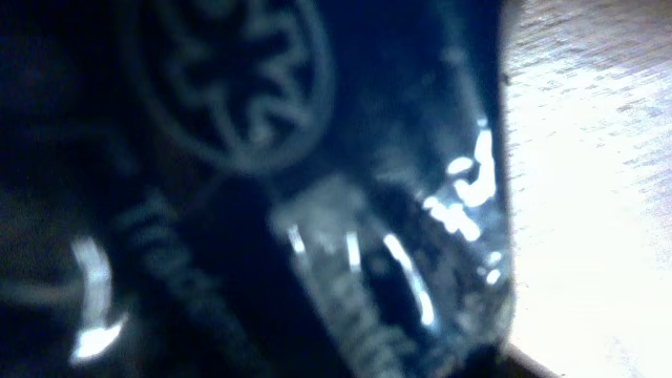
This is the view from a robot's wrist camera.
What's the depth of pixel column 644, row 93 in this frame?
~8.6 cm
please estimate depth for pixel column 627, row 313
~16.7 cm
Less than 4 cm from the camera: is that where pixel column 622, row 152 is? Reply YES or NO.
NO
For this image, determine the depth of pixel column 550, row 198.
~10.8 cm
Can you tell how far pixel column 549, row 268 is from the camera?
~13.3 cm
